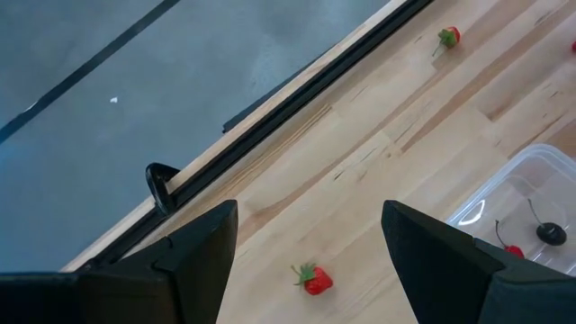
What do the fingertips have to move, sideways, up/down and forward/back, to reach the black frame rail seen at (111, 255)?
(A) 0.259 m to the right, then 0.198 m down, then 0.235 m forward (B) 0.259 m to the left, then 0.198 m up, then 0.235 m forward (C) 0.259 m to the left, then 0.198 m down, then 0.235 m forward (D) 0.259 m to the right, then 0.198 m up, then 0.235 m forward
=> C
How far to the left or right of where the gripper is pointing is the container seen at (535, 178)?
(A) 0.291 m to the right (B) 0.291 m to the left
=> A
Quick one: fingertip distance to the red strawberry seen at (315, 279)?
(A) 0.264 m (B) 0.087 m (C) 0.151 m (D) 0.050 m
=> A
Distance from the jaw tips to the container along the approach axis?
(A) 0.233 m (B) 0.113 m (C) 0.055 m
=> A
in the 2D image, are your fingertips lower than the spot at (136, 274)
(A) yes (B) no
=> B
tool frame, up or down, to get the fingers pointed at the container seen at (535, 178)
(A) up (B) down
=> B
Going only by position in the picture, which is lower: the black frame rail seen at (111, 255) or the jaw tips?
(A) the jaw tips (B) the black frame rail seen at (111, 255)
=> B
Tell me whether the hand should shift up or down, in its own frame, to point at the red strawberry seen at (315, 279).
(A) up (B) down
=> B
